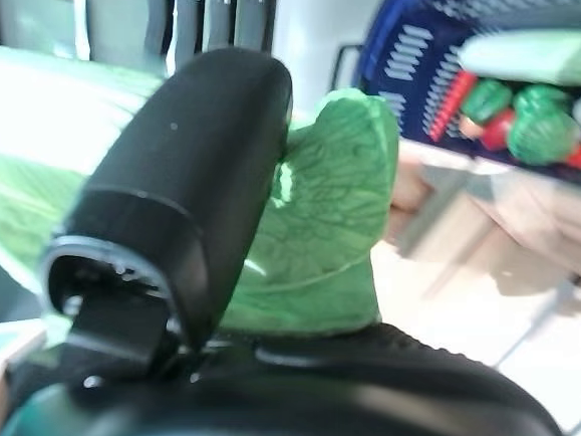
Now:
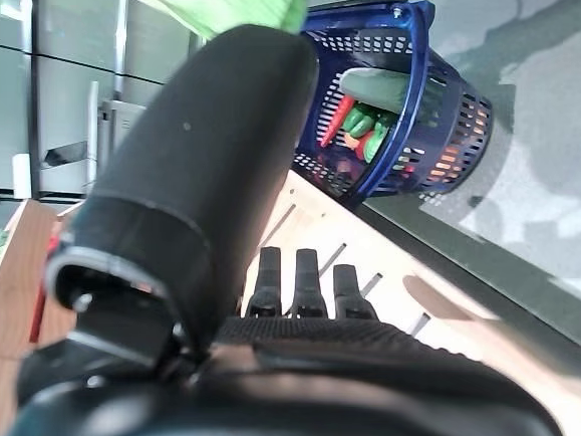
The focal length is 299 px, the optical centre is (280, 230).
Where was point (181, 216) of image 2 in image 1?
on the gripper
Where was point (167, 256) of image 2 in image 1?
on the gripper
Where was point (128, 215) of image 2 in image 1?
on the gripper
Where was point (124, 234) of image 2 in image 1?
on the gripper
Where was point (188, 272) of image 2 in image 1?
on the gripper
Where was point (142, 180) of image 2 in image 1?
on the gripper
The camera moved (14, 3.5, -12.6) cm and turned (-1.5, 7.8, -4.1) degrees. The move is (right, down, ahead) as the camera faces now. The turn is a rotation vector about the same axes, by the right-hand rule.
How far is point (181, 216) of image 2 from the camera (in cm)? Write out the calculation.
In image 1: it moves with the camera, so can't triangulate
Depth: about 5.4 cm
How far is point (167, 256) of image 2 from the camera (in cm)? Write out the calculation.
In image 1: it moves with the camera, so can't triangulate
Depth: about 5.1 cm
